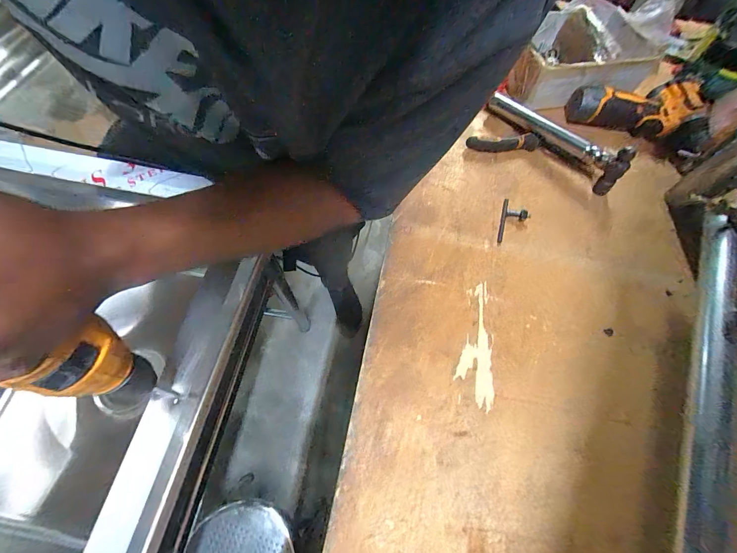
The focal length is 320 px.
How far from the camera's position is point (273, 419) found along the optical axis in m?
1.113

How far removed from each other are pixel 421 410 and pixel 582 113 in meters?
0.527

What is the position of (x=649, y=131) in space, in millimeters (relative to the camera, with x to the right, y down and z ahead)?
(445, -231, 515)

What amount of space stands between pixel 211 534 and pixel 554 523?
75.7cm

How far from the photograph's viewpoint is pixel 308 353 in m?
1.201

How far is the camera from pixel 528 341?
0.409m

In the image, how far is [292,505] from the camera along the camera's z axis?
959mm

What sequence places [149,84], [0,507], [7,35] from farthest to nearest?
1. [7,35]
2. [0,507]
3. [149,84]

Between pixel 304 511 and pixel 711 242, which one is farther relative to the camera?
pixel 304 511

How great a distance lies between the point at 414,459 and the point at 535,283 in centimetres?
26.8

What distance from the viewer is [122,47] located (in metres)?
0.204

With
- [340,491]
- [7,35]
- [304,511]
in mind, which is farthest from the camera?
[7,35]

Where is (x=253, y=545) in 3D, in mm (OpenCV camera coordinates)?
(-260, 607, 734)

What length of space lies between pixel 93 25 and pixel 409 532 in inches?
18.34

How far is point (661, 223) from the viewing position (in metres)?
0.487

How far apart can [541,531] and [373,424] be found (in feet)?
0.641

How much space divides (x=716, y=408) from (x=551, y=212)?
28.8cm

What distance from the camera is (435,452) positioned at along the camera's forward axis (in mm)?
354

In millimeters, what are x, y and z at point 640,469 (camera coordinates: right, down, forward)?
(291, 206, 348)

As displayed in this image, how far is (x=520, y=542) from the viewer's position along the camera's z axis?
1.055 ft

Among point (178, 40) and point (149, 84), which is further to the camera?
point (149, 84)

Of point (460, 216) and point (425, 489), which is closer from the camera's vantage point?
point (425, 489)

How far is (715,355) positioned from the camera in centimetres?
30.2
